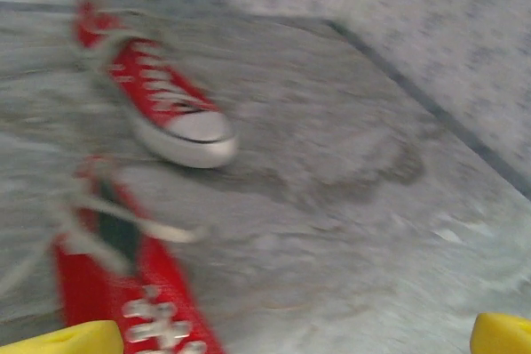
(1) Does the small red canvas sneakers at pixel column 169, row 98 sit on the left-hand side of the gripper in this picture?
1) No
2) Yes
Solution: 2) Yes
